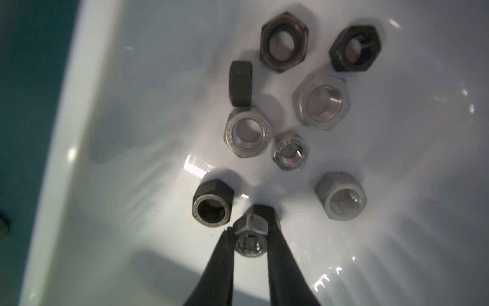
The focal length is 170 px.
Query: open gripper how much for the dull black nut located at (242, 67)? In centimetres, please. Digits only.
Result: 1.1
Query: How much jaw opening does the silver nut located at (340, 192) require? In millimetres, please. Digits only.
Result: 23
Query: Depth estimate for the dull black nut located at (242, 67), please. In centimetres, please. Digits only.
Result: 7.7
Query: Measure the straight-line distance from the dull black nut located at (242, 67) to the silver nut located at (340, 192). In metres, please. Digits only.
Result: 0.089
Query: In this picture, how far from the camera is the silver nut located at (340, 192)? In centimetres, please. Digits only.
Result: 10.5
